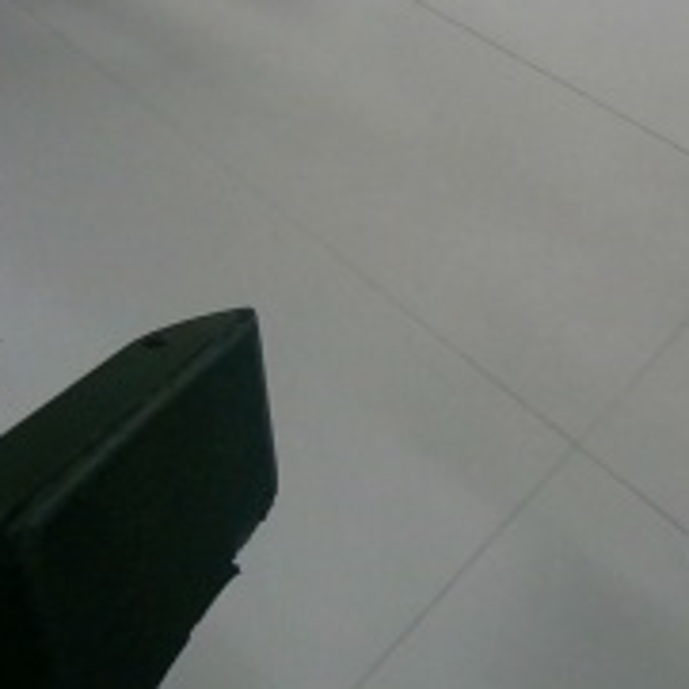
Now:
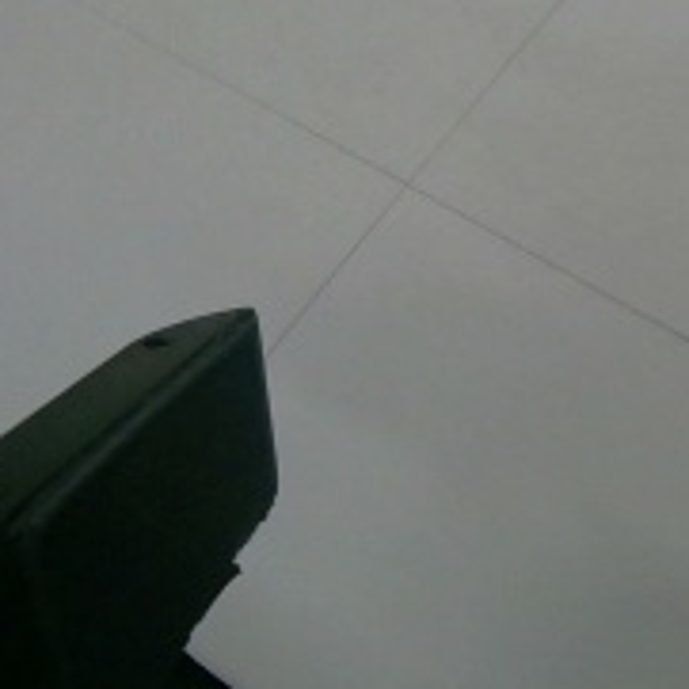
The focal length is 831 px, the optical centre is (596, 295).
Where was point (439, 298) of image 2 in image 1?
[596, 572]
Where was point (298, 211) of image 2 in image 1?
[465, 454]
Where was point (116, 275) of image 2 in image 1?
[285, 499]
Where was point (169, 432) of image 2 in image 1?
on the gripper
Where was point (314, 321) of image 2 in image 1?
[469, 579]
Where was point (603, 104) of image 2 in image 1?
out of view
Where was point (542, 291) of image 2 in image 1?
out of view
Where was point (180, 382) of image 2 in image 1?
on the gripper
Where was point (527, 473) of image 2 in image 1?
out of view
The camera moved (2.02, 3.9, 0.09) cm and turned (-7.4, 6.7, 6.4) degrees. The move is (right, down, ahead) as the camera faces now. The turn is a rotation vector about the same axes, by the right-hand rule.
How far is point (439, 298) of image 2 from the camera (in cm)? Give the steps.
Match in image 1: (596, 572)
Lens distortion: small
With the camera's turn undone = (596, 572) rotated by (7.4, -6.7, -6.4) degrees = (524, 462)
Disparity in y = 462 - 298 = 164 px
Pixels from centre = 462 - 295 = 167 px
Depth = (focal length × move down - pixels from centre × move ahead) / disparity = (831 × 3.9 - 167 × 0.09) / 164 = (3240.9 - 15.03) / 164 = 3225.87 / 164 = 19.7 cm
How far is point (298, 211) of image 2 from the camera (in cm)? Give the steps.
Match in image 1: (465, 454)
Lens distortion: small
With the camera's turn undone = (465, 454) rotated by (7.4, -6.7, -6.4) degrees = (379, 367)
Disparity in y = 367 - 211 = 156 px
Pixels from centre = 367 - 295 = 72 px
Depth = (focal length × move down - pixels from centre × move ahead) / disparity = (831 × 3.9 - 72 × 0.09) / 156 = (3240.9 - 6.48) / 156 = 3234.42 / 156 = 20.7 cm
